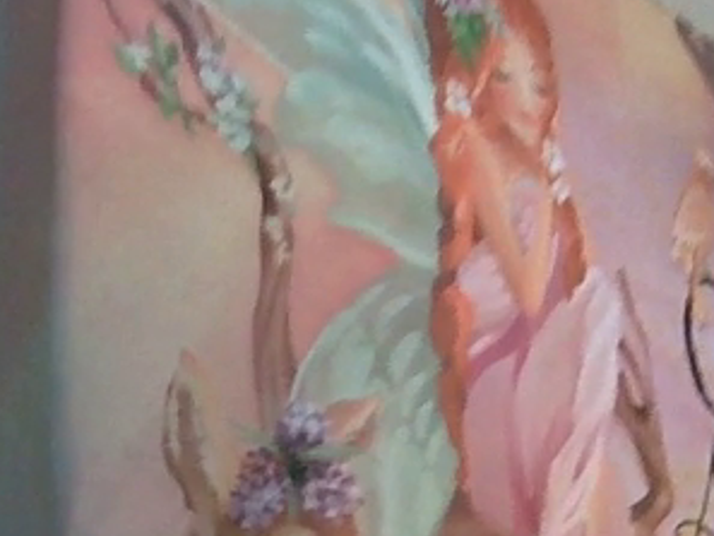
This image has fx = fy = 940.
1. i need the depth for the spot at (13,37)
A rough figure will do.
~100 millimetres.
2. Is the box near (424,402) nearer to the camera than the spot at (66,534), or the other way round?
The spot at (66,534).
3. What is the distance between the camera and the spot at (580,270)? A rough figure will do.
~146 millimetres.
